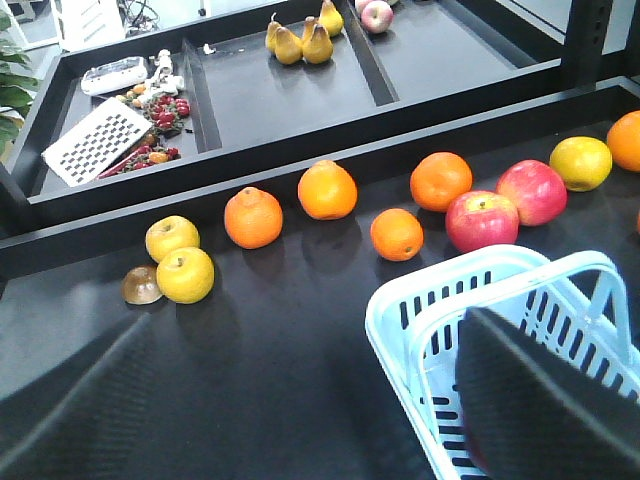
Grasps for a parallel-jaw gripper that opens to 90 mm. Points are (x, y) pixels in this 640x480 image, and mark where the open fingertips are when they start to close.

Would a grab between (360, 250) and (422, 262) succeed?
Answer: No

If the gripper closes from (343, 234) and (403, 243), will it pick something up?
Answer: No

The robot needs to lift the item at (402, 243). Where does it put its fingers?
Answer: [[364, 239], [429, 234]]

